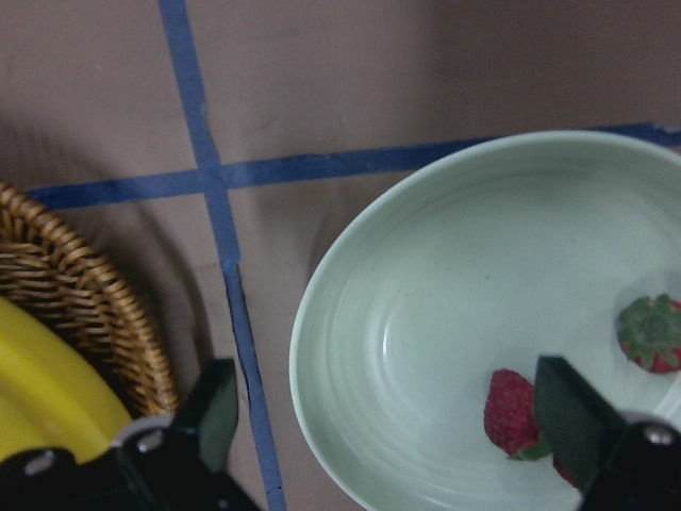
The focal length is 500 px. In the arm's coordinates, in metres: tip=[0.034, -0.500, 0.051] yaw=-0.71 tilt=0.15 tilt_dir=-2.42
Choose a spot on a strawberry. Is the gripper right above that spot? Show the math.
Strawberry: pixel (649, 325)
Where the gripper would land: (381, 302)
Gap right in the image ≈ 0.111 m
Gap up in the image ≈ -0.010 m
Image right, in the arm's axes = (cos(yaw), sin(yaw)) = (cos(-0.71), sin(-0.71)) = (0.758, -0.652)
Image up, in the arm's axes = (-sin(yaw), cos(yaw)) = (0.652, 0.758)
Move = gap right × image right + gap up × image up = 0.111 × (0.758, -0.652) + (-0.010) × (0.652, 0.758) = (0.078, -0.080) m
Goal = tip + move = (0.034, -0.500) + (0.078, -0.080) = (0.112, -0.580) m
Length of the move = √(0.078² + (-0.080)²) = 0.112 m
Lined up (within 0.02 m)? 0.112 ≥ 0.02, so no
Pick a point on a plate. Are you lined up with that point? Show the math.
Plate: pixel (502, 258)
Where the gripper would land: (381, 302)
Gap right in the image ≈ 0.049 m
Gap up in the image ≈ 0.018 m
Image right, in the arm's axes = (cos(yaw), sin(yaw)) = (cos(-0.71), sin(-0.71)) = (0.758, -0.652)
Image up, in the arm's axes = (-sin(yaw), cos(yaw)) = (0.652, 0.758)
Move = gap right × image right + gap up × image up = 0.049 × (0.758, -0.652) + 0.018 × (0.652, 0.758) = (0.049, -0.018) m
Goal = tip + move = (0.034, -0.500) + (0.049, -0.018) = (0.083, -0.518) m
Length of the move = √(0.049² + (-0.018)²) = 0.052 m
Lined up (within 0.02 m)? 0.052 ≥ 0.02, so no
